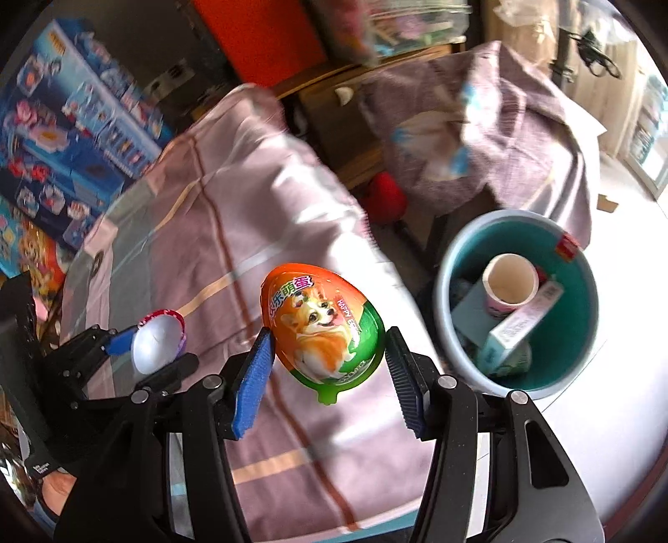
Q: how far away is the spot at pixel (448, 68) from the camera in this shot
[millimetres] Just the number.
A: 309
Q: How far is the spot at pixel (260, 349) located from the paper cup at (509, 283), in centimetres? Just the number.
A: 32.6
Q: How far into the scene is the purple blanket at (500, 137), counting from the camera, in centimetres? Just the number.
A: 25.0
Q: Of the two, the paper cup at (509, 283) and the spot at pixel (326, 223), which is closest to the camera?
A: spot at pixel (326, 223)
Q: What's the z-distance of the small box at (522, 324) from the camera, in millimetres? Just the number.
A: 242
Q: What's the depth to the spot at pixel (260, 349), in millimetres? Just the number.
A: 92
